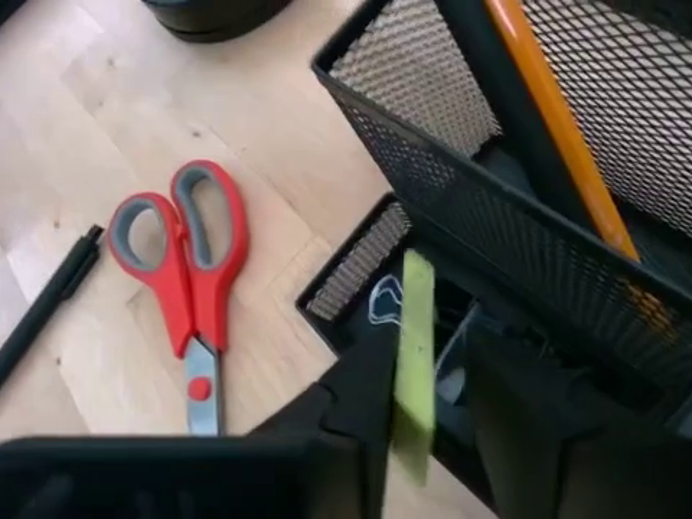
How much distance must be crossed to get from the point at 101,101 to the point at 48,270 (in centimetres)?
11.4

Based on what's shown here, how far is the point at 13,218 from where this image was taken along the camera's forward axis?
304mm

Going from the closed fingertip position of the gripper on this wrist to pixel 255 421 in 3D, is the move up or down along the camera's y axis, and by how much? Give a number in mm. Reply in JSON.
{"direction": "down", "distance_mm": 47}

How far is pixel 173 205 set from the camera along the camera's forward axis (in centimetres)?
24.8

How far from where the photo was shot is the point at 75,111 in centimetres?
31.8

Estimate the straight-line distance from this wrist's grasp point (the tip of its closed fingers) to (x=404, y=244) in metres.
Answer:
0.076

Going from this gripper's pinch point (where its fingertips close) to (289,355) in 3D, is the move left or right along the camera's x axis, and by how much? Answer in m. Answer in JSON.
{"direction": "left", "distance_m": 0.043}

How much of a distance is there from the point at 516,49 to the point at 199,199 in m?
0.182

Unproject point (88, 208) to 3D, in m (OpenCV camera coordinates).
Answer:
(-0.148, -0.029, 0.280)

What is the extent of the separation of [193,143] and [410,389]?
0.721ft

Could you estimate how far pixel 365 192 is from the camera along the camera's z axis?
8.29 inches

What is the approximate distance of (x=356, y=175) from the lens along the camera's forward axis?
0.707 feet

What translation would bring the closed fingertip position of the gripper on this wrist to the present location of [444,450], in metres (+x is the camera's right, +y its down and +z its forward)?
(0.012, 0.041, 0.036)

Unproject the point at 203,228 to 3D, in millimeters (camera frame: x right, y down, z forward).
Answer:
(-70, -15, 238)

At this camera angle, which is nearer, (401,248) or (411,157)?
(411,157)

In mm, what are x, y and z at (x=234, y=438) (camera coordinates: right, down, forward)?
(-9, 14, 36)

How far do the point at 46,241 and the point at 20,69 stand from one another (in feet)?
0.548

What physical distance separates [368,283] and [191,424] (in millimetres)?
98

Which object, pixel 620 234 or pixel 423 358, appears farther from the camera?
pixel 620 234

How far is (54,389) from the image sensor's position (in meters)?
0.242

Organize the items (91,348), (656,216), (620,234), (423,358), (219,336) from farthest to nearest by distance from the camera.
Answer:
1. (91,348)
2. (219,336)
3. (656,216)
4. (620,234)
5. (423,358)

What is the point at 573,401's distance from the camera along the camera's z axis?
65 millimetres

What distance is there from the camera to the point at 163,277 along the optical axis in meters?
0.223

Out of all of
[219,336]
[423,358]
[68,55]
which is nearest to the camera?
[423,358]

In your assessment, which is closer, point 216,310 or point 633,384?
point 633,384

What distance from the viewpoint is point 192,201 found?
24.5 cm
